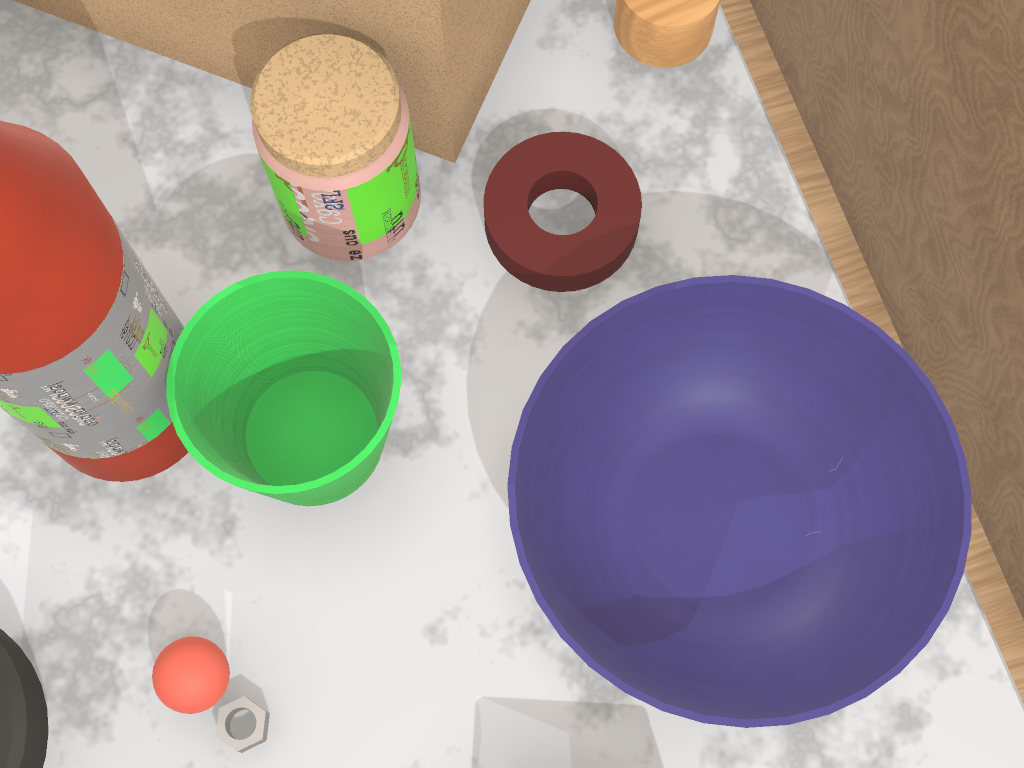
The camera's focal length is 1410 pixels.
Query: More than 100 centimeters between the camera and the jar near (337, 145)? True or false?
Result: false
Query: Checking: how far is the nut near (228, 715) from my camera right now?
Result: ~57.9 centimeters
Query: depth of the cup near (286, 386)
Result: ~62.7 centimeters
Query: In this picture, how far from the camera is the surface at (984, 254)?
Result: ~124.4 centimeters
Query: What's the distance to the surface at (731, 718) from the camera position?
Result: ~53.0 centimeters
